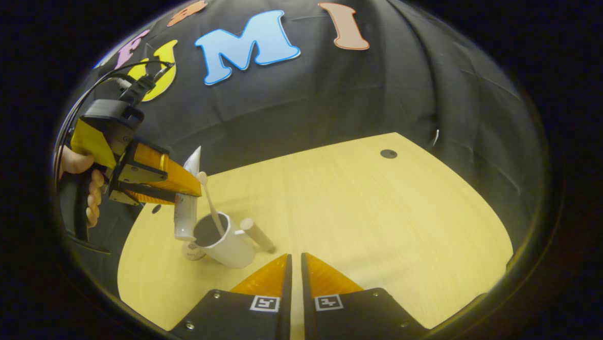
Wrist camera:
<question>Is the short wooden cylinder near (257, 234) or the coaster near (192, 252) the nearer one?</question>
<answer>The short wooden cylinder</answer>
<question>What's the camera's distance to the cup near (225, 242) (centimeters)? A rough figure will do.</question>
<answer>About 20 cm</answer>
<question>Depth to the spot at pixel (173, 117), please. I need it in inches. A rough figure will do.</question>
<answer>About 19 in</answer>
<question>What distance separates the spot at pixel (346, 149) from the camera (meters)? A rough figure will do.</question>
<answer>About 0.55 m</answer>
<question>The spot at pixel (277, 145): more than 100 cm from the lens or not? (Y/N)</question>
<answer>N</answer>
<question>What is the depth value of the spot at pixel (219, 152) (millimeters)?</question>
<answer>About 607 mm</answer>
